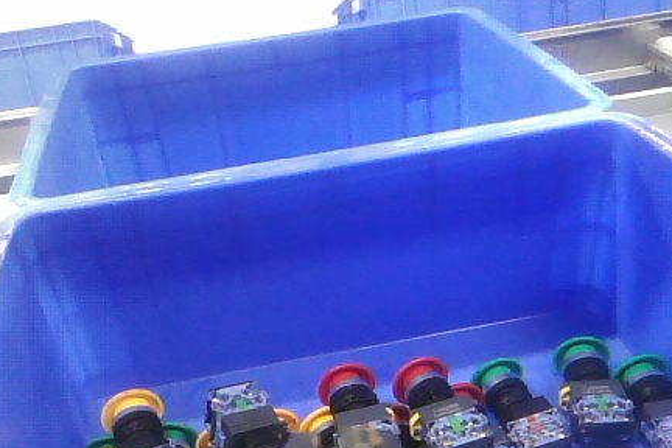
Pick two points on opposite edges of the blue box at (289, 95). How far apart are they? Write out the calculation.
Real size ≈ 43.0 cm
Edges: (30, 137), (546, 54)
Size in pixels = √((546 - 30)² + (137 - 54)²) = 523 px
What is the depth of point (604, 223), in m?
0.556
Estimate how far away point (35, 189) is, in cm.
53.0
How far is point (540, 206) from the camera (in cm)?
55.0
